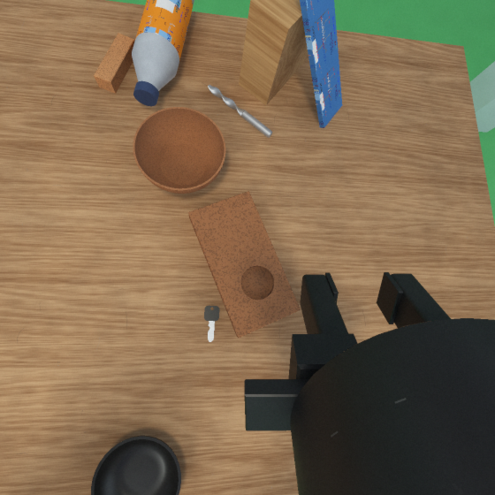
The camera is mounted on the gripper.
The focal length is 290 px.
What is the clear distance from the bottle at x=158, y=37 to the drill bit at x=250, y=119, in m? 0.045 metres
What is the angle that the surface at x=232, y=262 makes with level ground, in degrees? 0°
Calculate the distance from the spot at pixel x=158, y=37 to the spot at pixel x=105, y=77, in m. 0.088 metres
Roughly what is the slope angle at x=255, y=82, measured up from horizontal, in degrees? 90°
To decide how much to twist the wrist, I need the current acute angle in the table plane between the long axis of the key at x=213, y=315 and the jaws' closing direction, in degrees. 87°
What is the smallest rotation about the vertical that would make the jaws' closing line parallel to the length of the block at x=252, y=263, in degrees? 68°
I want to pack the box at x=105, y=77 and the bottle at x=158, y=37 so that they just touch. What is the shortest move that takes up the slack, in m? 0.009 metres
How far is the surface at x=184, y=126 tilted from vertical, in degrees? 32°
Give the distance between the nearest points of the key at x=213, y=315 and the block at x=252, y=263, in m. 0.007 metres
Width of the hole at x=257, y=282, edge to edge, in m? 0.042 metres
